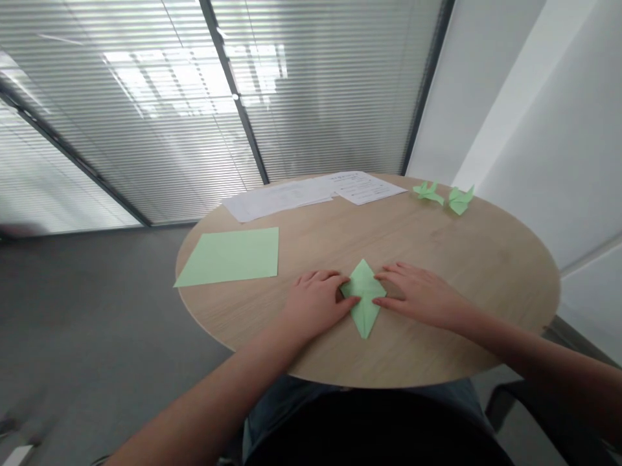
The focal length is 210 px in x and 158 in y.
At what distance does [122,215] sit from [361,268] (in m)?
2.17

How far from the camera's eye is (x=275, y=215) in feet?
2.02

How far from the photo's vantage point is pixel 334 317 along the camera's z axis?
301 mm

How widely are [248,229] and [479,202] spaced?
683mm

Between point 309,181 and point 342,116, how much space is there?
41.65 inches

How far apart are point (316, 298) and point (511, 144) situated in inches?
50.22

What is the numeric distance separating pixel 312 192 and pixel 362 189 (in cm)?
17.6

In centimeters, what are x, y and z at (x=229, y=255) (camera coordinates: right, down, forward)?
(-18.0, 6.6, 47.4)

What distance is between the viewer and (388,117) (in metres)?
1.36

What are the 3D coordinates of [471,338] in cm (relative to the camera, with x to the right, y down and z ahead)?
(20.1, 17.6, 24.5)

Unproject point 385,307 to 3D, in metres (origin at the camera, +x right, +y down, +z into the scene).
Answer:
(0.119, 0.155, 0.318)

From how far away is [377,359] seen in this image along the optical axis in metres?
0.27

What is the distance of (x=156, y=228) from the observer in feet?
6.90

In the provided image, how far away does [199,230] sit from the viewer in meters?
0.56

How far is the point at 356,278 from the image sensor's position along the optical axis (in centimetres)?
38.6

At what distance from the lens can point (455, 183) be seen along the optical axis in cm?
108.6

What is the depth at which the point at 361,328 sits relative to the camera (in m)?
0.30

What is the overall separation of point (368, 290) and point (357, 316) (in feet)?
0.20
